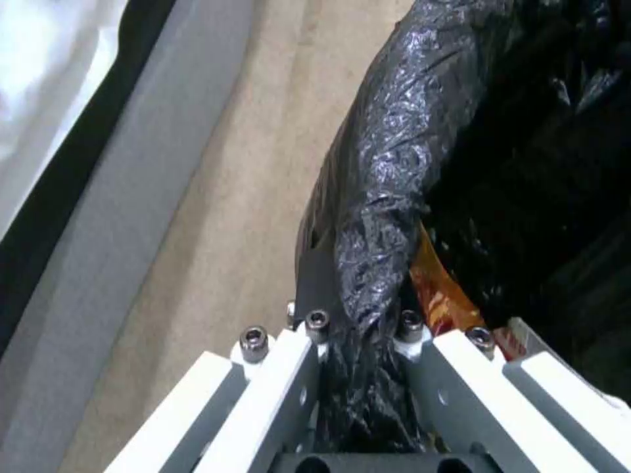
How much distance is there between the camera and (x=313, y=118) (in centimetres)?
66.2

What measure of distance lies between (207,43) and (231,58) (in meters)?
0.098

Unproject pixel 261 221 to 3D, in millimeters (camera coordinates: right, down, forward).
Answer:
(-100, -25, 576)

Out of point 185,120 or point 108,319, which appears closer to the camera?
point 108,319

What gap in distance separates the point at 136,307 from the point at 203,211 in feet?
0.544

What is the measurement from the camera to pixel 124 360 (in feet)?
1.633

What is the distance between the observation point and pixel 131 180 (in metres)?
0.468

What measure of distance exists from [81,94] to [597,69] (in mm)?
399

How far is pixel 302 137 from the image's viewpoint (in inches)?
25.34

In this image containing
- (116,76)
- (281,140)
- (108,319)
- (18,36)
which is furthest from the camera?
(281,140)

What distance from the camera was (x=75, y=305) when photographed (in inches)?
16.43

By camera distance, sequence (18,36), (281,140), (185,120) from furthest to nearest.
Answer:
(281,140)
(185,120)
(18,36)

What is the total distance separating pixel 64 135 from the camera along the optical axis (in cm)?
29.8

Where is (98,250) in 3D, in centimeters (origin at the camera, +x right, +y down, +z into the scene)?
(-29.9, 1.1, 43.6)

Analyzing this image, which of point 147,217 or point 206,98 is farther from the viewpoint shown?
point 206,98

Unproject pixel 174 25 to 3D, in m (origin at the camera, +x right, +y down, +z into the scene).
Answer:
(-0.231, -0.260, 0.518)

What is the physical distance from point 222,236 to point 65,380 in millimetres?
265

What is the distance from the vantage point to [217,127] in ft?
2.225

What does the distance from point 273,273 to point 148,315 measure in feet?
0.693

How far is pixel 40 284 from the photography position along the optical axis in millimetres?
362

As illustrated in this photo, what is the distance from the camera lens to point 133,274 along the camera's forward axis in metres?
0.516

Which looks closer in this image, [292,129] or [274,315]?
[274,315]

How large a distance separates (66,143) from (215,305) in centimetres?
26.0
